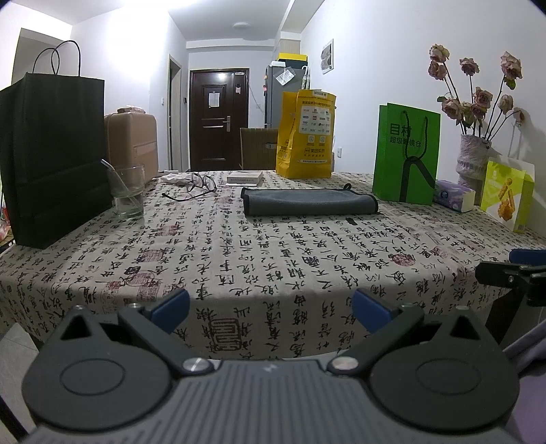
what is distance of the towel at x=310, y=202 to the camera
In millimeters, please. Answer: It's about 519 millimeters away.
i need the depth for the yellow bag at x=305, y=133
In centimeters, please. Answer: It's about 78.7 centimeters away.
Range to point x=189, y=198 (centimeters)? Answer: Close to 60.4 centimeters.
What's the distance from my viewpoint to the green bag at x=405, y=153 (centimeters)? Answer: Roughly 59.9 centimeters from the viewpoint.
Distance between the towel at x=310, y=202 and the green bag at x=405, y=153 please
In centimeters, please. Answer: 32.8 centimeters or so.
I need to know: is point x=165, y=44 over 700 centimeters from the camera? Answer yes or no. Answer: no
